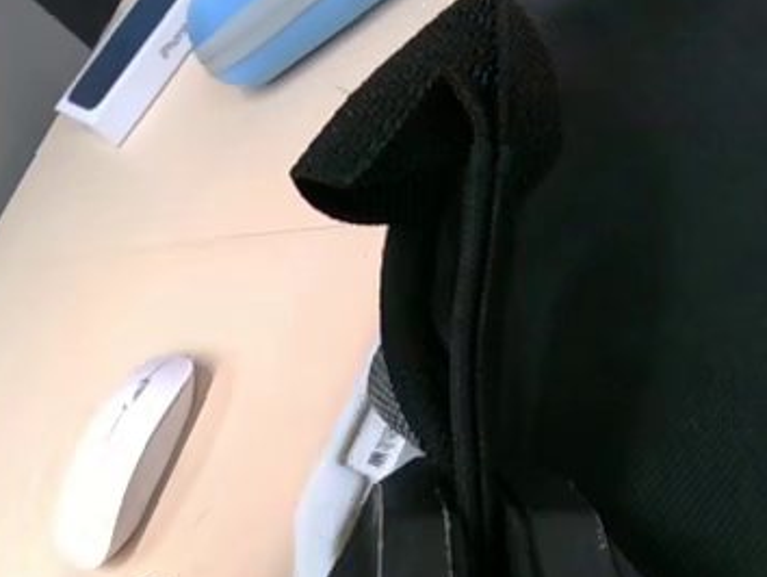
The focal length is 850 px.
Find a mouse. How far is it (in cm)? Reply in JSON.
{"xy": [128, 441], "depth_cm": 37.9}
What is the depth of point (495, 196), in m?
0.09
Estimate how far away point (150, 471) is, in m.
0.37
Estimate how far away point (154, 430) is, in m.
0.37
